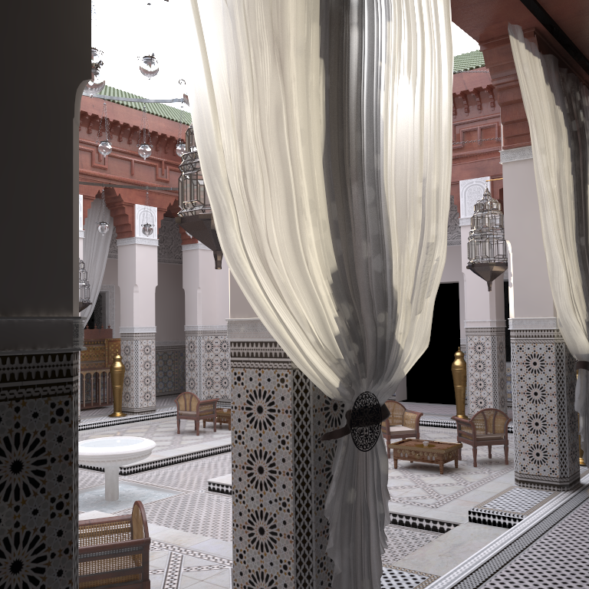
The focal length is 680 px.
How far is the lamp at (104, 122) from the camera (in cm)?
404.1
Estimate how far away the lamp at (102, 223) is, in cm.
479.2
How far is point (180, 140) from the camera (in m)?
4.08
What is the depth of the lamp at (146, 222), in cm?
492.5
